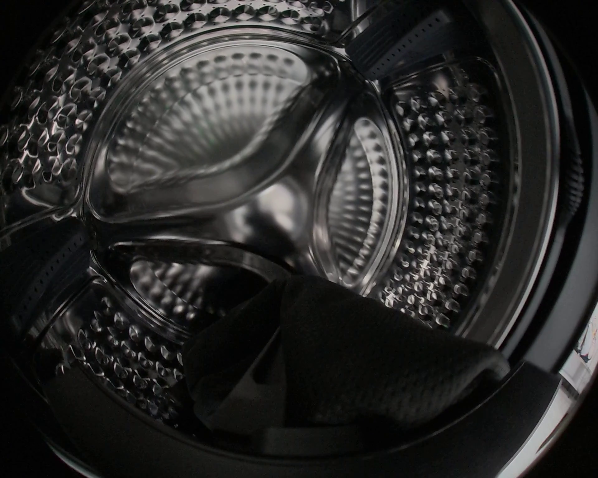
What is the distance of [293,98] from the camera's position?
0.158 metres

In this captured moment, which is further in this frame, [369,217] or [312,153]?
[369,217]

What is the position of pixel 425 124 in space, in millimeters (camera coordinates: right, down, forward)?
(185, -167, 168)

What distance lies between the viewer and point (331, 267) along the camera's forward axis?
235 mm

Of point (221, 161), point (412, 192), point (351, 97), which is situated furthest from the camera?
point (412, 192)

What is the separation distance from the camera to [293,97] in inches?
6.20

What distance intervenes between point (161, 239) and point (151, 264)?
0.047m

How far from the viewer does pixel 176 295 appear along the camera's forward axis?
0.192 m

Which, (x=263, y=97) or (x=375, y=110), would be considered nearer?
(x=263, y=97)

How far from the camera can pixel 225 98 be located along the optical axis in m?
0.139

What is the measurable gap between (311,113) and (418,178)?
207 millimetres

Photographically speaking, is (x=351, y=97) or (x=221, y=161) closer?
(x=221, y=161)

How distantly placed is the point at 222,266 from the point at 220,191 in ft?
0.307

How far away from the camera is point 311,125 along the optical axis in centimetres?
16.5

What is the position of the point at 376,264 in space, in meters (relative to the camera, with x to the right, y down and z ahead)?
(0.155, 0.052, 0.304)

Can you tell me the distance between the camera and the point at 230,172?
0.490ft

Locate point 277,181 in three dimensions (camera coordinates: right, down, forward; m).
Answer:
(-0.022, -0.060, 0.164)

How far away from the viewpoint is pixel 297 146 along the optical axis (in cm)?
16.2

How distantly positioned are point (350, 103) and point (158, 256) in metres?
0.328

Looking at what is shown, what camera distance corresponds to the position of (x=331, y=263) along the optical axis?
9.14 inches

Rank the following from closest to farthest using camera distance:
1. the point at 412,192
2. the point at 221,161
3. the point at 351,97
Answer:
1. the point at 221,161
2. the point at 351,97
3. the point at 412,192

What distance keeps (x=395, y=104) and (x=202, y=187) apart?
0.303 m

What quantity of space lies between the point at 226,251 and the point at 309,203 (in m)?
0.110
